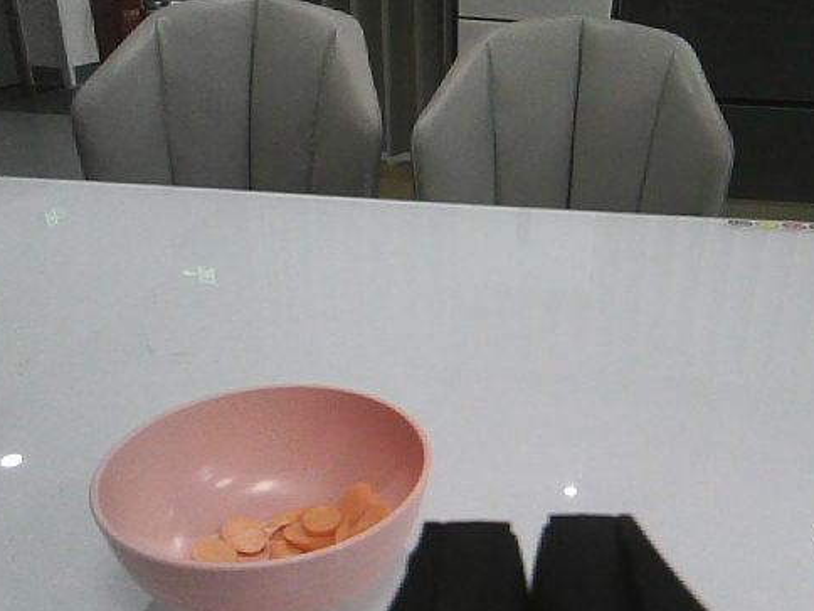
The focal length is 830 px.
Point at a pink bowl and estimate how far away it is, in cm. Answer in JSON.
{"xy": [263, 450], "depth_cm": 40.9}
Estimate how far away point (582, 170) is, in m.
1.333
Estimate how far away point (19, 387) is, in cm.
51.1
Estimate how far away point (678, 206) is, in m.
1.250
